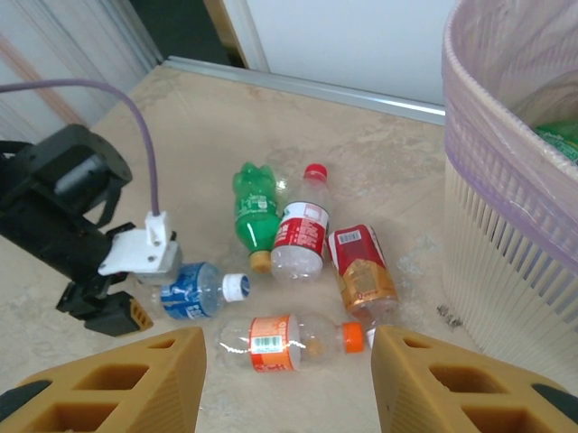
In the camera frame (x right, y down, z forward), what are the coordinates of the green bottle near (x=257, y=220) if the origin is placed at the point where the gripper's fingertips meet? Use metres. (-0.038, -0.026, 0.360)
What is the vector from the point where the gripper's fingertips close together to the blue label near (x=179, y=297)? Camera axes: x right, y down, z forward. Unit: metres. (-0.118, 0.057, 0.294)
